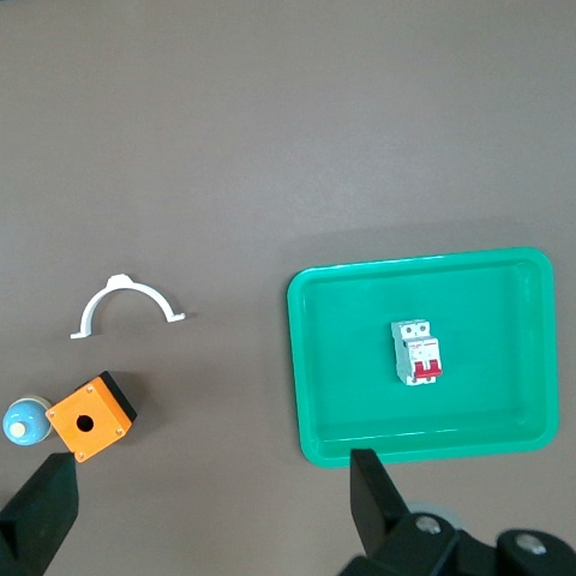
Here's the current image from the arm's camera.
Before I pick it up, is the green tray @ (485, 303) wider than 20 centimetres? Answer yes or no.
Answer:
yes
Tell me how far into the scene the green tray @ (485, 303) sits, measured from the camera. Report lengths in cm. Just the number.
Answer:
60.5
